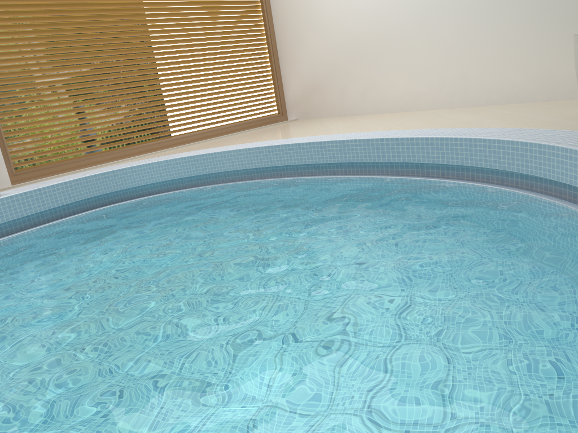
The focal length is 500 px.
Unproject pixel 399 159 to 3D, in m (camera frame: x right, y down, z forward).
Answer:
(0.89, -0.46, 4.02)

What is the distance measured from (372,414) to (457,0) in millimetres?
5523

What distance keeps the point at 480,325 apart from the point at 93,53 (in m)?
5.86

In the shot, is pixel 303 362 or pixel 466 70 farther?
pixel 466 70

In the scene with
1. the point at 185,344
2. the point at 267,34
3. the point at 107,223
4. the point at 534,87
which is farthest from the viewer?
the point at 267,34

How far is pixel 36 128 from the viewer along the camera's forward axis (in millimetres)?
5753

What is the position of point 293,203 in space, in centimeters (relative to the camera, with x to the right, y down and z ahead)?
(4, -10, 380)

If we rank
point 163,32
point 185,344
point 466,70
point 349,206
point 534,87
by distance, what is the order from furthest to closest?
point 163,32, point 466,70, point 534,87, point 349,206, point 185,344

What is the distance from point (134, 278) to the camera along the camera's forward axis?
2716 mm

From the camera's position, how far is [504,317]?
175 centimetres

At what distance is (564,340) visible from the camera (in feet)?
5.12

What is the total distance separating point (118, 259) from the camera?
122 inches

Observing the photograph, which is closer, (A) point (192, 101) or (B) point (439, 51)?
(B) point (439, 51)

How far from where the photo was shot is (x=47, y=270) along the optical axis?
3097mm

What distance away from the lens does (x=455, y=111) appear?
5723mm

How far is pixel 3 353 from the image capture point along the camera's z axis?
2.08 metres

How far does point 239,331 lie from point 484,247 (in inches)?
49.0

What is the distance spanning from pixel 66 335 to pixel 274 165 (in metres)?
2.92

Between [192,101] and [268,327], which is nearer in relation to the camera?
[268,327]

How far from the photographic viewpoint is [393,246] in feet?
8.47

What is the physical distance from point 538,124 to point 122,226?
3.39 meters

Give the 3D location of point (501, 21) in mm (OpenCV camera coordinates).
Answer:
(2303, -2119, 5424)

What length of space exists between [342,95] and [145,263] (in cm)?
502
